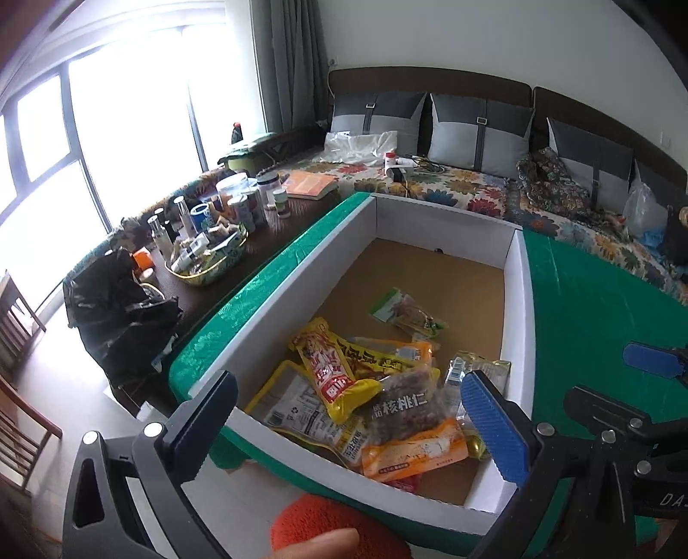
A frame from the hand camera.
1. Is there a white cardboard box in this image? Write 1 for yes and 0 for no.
1
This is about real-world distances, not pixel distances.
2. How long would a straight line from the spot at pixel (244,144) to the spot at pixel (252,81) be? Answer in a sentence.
In the real scene, the spot at pixel (244,144) and the spot at pixel (252,81) are separated by 0.479 meters, point to point.
